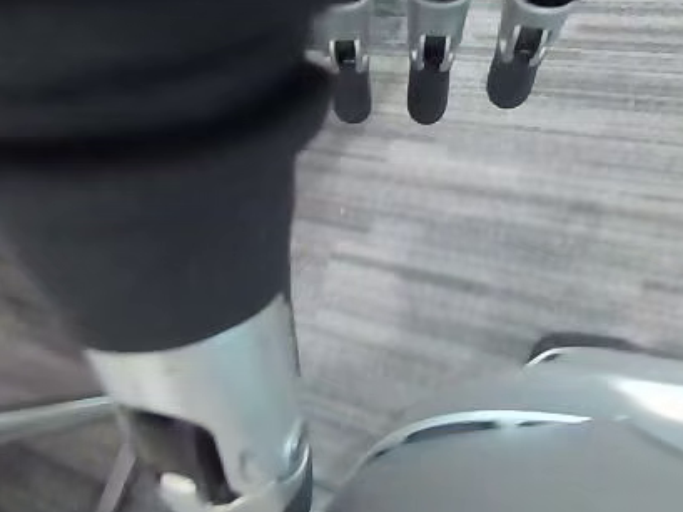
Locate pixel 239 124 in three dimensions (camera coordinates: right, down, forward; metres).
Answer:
(-0.011, -0.015, 0.056)

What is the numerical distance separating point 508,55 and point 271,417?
0.13 metres

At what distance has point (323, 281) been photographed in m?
0.68

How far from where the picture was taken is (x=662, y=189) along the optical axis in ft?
1.71

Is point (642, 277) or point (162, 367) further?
point (642, 277)

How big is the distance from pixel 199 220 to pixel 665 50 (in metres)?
0.66

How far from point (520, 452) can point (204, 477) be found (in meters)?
0.09

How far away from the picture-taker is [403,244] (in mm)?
643

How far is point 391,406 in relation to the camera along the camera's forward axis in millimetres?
609

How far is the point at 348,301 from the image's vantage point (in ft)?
2.17

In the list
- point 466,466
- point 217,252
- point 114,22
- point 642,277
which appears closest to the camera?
point 114,22

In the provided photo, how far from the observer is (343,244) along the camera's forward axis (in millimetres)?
682

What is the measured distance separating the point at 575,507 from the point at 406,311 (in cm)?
50.4

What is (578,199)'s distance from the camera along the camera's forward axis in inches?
21.90

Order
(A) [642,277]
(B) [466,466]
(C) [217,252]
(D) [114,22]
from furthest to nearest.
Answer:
(A) [642,277] → (B) [466,466] → (C) [217,252] → (D) [114,22]

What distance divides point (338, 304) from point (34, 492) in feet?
1.89

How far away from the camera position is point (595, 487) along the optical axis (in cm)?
12.5

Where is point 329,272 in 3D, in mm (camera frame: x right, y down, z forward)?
(-15, 22, 683)

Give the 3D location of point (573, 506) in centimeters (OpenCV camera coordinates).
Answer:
(5.6, 6.1, 12.0)

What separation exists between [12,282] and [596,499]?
104.3cm

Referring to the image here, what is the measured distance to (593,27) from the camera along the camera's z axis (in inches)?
23.01

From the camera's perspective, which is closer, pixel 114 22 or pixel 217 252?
pixel 114 22

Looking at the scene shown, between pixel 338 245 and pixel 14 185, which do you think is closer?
pixel 14 185
